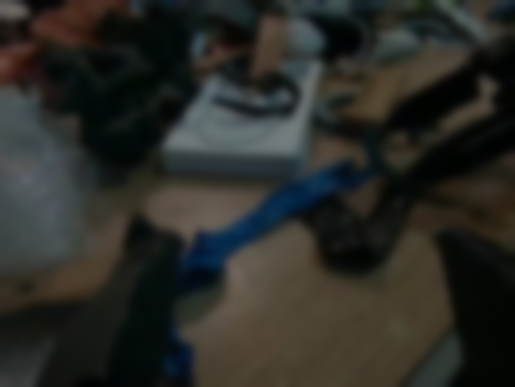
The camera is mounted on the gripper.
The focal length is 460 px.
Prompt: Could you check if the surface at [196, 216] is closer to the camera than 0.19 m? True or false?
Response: false

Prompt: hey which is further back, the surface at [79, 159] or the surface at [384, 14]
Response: the surface at [384, 14]

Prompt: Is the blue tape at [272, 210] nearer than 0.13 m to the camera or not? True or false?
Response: false

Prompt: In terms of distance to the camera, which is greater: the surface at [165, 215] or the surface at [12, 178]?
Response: the surface at [165, 215]

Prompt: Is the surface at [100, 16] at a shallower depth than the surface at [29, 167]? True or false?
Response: false

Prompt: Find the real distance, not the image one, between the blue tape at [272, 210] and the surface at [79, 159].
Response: approximately 0.15 m

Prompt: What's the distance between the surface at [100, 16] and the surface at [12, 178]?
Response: approximately 0.30 m

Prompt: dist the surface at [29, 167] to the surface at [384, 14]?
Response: approximately 0.52 m

